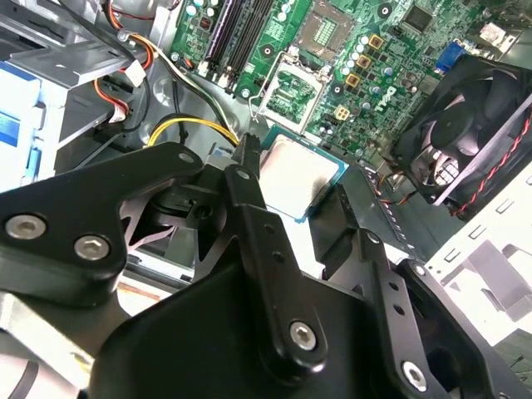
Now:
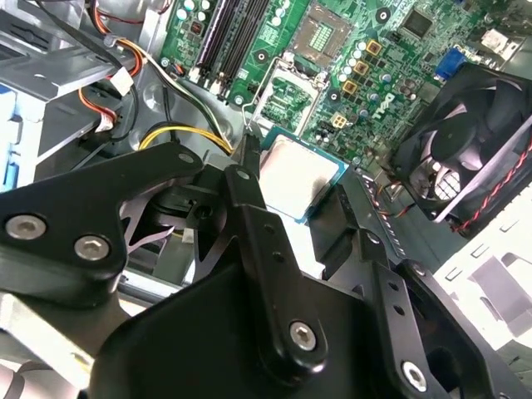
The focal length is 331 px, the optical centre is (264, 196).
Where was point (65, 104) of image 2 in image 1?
[80, 96]
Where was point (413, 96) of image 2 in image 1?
[414, 89]
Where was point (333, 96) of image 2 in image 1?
[337, 89]
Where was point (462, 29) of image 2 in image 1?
[461, 23]
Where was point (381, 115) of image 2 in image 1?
[383, 107]
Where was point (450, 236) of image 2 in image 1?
[448, 220]
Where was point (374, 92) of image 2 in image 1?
[376, 85]
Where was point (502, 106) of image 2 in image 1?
[498, 95]
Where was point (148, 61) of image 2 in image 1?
[159, 55]
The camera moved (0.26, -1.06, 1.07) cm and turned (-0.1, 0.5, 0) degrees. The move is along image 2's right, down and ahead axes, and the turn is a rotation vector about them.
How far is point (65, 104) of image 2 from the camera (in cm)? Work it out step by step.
In image 1: (80, 96)
Lens distortion: small
With the camera's turn undone = (80, 96) rotated by (0.1, -0.5, 0) degrees = (76, 95)
Parallax in x = 76 − 65 = 11 px
Pixels from centre = 76 − 264 = -188 px
Depth = (focal length × move right − pixels from centre × move ahead) ÷ parallax = (331 × 0.26 − (-188) × 1.07) ÷ 11 = (86.06 − (-201.16)) ÷ 11 = 287.22 ÷ 11 = 26.1 cm
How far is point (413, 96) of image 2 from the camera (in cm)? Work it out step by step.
In image 1: (414, 89)
Lens distortion: small
With the camera's turn undone = (414, 89) rotated by (0.1, -0.5, 0) degrees = (411, 89)
Parallax in y = 89 − 96 = -7 px, too small to triangulate
Depth by eye ≈ 29.3 cm
